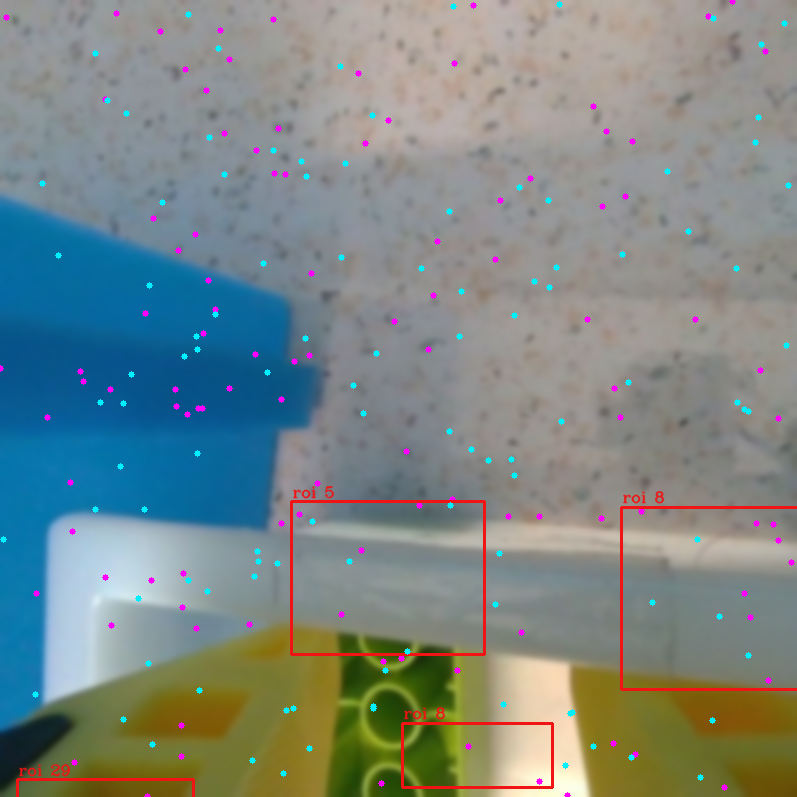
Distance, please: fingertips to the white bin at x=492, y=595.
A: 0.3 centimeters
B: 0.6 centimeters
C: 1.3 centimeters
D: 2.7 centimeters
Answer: D
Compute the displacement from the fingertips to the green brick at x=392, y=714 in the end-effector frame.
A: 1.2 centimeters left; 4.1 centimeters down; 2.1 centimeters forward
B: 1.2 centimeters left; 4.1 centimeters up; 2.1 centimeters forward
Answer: A
